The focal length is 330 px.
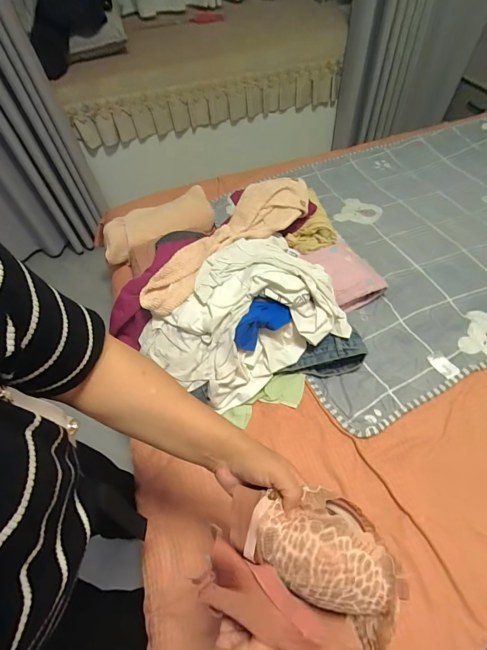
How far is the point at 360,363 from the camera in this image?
0.826 meters

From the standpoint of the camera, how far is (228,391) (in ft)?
2.519

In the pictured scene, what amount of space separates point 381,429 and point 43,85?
177.6 centimetres

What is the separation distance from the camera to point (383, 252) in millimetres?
1087

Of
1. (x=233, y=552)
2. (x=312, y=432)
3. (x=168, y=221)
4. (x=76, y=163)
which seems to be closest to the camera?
(x=233, y=552)

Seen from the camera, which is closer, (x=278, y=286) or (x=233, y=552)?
(x=233, y=552)

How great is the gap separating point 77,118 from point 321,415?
1812mm

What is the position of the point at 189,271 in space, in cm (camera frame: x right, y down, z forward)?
(-12.9, -12.8, 80.4)

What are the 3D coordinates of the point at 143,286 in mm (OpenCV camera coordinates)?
(-247, -95, 820)

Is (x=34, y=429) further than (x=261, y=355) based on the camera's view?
No

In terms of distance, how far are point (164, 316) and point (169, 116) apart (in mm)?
1481

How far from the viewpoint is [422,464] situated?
2.300 ft

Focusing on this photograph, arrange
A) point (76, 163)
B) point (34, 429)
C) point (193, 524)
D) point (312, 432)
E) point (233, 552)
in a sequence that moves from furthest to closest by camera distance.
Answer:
point (76, 163), point (312, 432), point (193, 524), point (233, 552), point (34, 429)

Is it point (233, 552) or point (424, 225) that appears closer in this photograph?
point (233, 552)

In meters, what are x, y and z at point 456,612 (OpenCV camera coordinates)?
(0.358, 0.483, 0.561)

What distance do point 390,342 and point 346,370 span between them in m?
0.149

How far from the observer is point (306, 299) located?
2.520ft

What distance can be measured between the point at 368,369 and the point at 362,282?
0.766 feet

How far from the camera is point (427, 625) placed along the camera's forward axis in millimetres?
559

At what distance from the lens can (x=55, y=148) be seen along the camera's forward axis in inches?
61.23

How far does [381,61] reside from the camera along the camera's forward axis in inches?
56.20

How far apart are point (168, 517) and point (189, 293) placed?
0.473 metres

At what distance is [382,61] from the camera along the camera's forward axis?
56.03 inches
